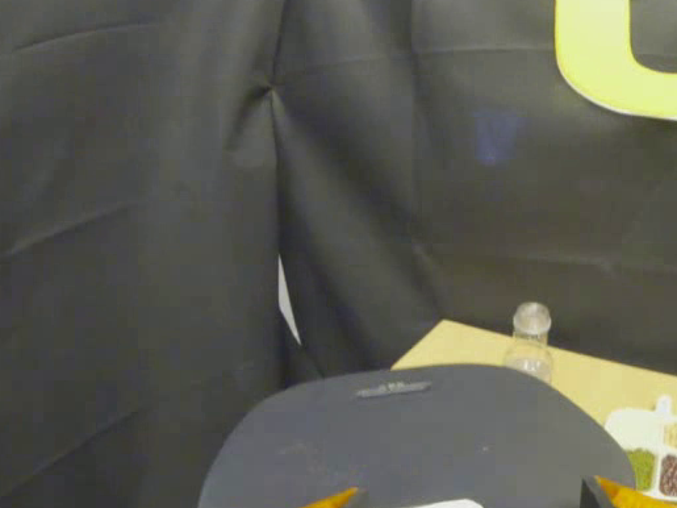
From the lens, the spot at pixel (655, 328) is about 0.513 m away.
The spot at pixel (489, 319) lies at roughly 0.701 m from the camera.
The depth of the spot at pixel (389, 315) is 0.841 m.
